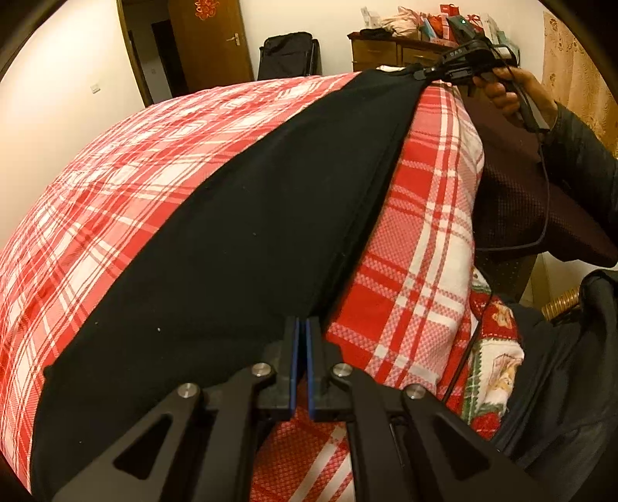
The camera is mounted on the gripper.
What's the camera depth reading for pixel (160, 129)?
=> I'd say 443 mm.
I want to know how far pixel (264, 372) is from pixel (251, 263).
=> Just about 84 mm.
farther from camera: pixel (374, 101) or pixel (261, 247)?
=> Pixel (374, 101) is the farther one.
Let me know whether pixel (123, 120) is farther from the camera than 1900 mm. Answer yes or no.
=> no
